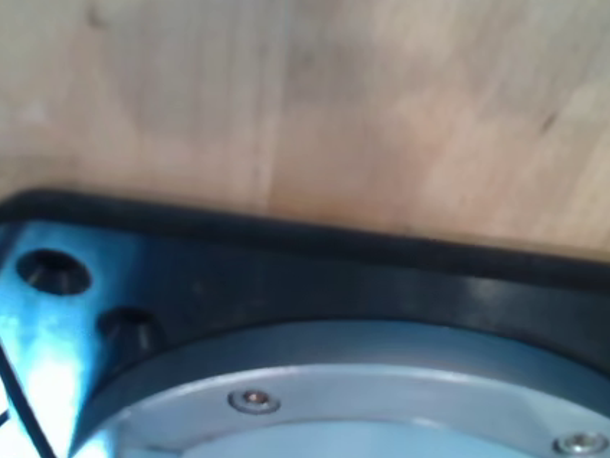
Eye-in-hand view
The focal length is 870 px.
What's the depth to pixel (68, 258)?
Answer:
approx. 138 millimeters
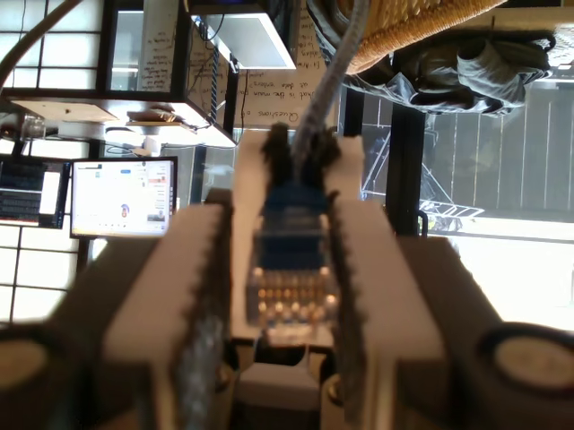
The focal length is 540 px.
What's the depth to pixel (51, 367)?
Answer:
approx. 69 millimeters
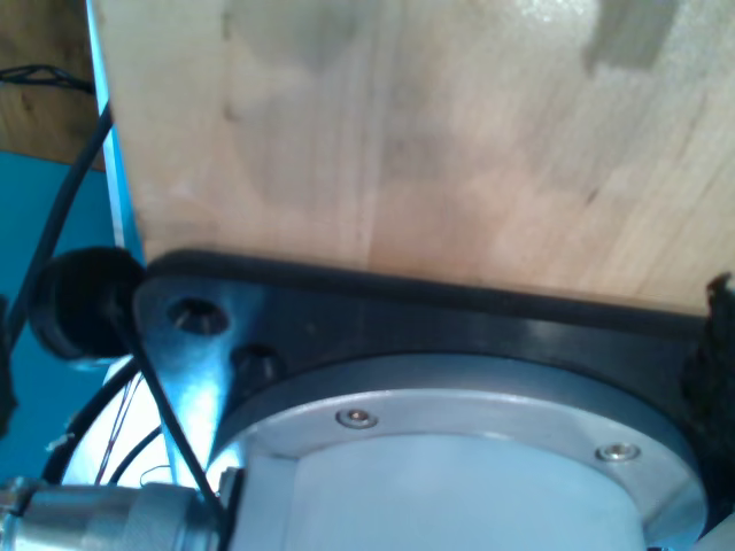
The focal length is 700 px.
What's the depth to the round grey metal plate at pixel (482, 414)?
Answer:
approx. 137 millimeters
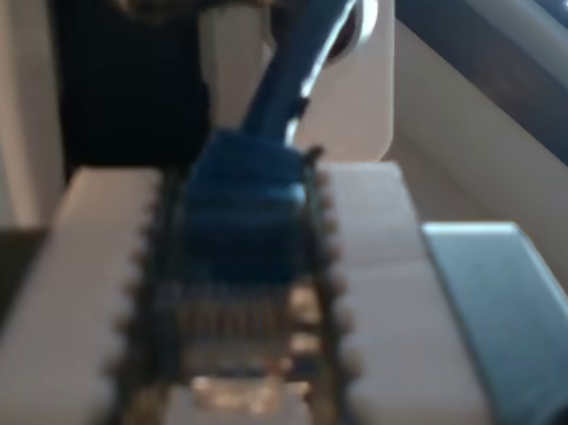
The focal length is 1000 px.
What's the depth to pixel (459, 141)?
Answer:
approx. 2911 millimeters
